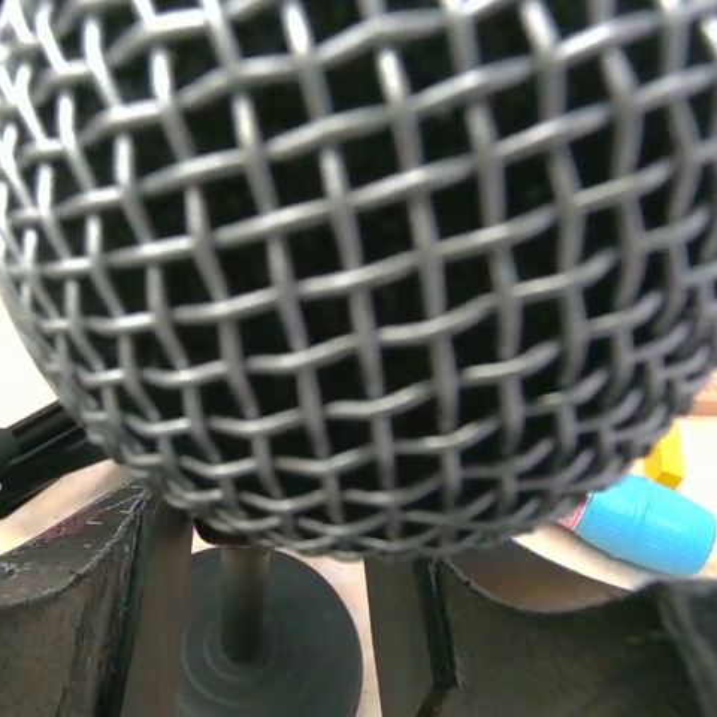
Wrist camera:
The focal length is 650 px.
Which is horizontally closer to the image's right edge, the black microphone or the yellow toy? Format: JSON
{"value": "the yellow toy"}

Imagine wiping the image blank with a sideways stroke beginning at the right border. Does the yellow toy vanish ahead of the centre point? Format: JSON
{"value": "yes"}

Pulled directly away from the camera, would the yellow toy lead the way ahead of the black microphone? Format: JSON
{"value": "yes"}

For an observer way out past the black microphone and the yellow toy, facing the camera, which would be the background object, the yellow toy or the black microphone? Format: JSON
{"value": "the black microphone"}

